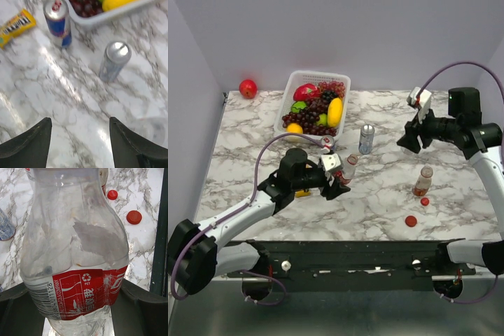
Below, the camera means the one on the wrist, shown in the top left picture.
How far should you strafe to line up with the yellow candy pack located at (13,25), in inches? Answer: I'd say 7.4 inches left.
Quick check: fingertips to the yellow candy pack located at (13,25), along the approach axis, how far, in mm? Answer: Looks like 357 millimeters.
